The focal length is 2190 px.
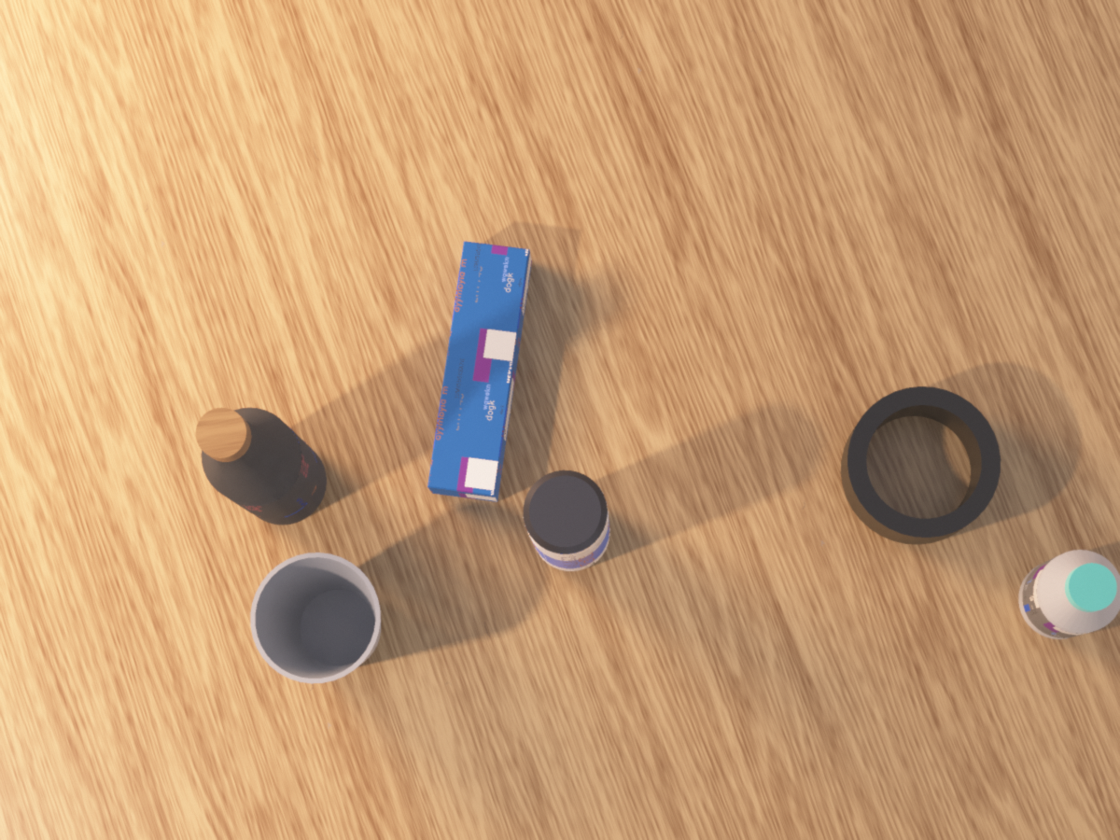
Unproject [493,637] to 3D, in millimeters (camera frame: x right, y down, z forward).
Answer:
(-45, 148, 1489)

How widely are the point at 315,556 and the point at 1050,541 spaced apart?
498 mm

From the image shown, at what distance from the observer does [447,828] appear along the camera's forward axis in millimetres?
1470

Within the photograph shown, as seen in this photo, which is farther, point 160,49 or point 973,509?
point 160,49

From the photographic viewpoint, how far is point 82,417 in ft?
4.992

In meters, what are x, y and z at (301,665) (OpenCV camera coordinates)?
(-0.169, 0.161, 1.434)

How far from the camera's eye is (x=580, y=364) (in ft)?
4.972

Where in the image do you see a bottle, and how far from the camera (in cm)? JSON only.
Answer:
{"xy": [260, 464], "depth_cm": 133.7}

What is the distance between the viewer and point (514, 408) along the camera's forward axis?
1512 mm

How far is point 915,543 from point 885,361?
0.419 ft

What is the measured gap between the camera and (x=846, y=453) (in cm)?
146.5

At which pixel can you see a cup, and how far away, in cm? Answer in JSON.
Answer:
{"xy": [315, 618], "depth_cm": 149.1}

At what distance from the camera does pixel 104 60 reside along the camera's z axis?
1.561 m

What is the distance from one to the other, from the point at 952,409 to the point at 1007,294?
0.363 ft

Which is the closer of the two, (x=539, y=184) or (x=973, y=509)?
(x=973, y=509)

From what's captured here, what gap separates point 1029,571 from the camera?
148.3cm

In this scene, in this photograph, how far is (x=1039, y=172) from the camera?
1525 mm

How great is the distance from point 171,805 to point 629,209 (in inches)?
20.31
